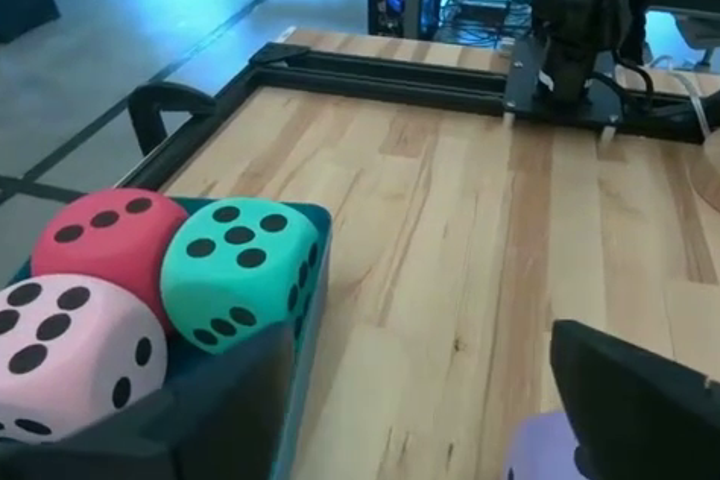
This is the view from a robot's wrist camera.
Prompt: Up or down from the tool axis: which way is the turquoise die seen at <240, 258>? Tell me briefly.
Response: Go down.

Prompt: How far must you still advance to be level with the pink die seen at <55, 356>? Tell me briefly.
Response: About 4.2 inches, forward only.

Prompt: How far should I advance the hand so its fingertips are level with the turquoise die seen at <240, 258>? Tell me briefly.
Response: About 6.6 inches, forward only.

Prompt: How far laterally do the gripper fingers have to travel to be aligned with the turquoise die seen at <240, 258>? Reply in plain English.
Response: 3.7 inches to the left to line up with the turquoise die seen at <240, 258>.

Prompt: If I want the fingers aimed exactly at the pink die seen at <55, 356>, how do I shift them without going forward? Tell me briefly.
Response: Move 6.7 inches to the left and 2.8 inches down.

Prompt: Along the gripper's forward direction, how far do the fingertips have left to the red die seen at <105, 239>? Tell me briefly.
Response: 7.2 inches more.

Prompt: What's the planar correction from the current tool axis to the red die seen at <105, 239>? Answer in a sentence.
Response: The gripper should go 7.0 inches to the left and 1.4 inches down.

